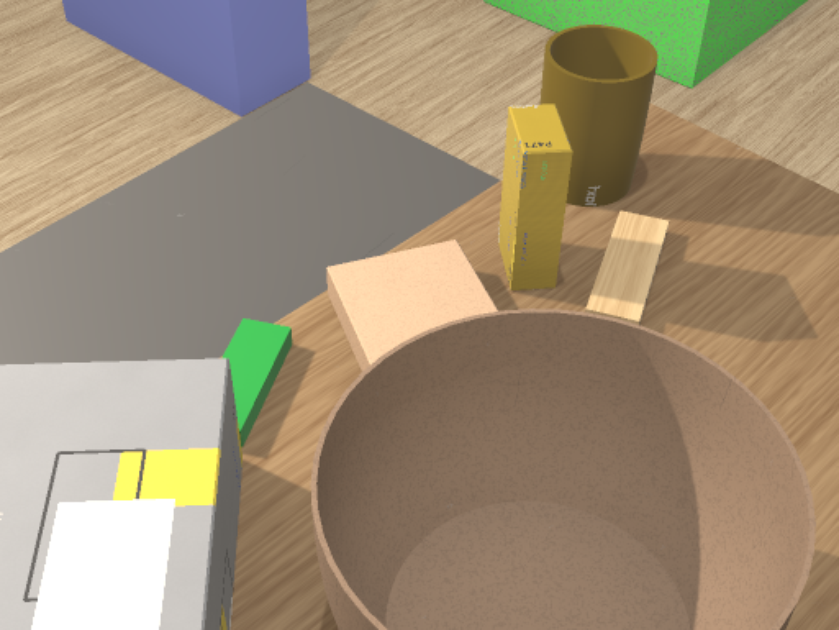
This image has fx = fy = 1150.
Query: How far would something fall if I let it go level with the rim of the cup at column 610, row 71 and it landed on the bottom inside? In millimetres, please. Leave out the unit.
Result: 67
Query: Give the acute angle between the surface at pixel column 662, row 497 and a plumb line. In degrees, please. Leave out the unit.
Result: 25
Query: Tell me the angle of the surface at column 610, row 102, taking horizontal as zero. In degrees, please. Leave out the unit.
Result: 90
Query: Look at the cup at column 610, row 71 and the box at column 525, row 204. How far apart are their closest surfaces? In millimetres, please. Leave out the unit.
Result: 31
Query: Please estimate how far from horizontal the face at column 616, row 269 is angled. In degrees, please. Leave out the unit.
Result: 0
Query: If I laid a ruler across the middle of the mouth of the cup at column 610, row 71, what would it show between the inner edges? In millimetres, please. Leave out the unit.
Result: 49
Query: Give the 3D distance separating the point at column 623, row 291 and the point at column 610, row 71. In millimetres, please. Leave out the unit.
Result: 126
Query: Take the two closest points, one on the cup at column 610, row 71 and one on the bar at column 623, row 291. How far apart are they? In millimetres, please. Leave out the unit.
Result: 14
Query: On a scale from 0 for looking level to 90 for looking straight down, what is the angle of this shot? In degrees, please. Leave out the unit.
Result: 43
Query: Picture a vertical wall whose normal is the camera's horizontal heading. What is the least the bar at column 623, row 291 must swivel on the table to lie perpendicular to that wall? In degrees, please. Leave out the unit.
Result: 18
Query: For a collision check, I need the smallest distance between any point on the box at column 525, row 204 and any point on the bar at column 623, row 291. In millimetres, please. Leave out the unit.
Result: 17
